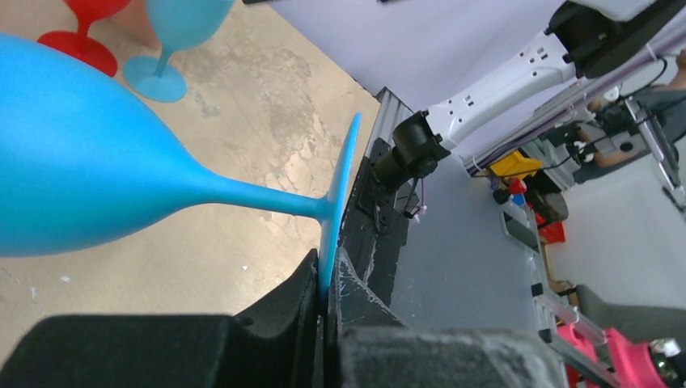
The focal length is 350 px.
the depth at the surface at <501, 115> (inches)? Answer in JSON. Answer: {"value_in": 32.1}
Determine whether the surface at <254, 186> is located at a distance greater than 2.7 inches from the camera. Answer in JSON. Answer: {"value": true}
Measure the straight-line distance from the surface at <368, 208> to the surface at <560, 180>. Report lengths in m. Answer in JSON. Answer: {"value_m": 1.114}
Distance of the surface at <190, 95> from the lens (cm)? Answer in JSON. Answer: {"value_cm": 47.6}
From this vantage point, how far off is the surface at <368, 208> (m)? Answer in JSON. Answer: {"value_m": 0.581}
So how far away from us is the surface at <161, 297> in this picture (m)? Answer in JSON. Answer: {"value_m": 0.336}
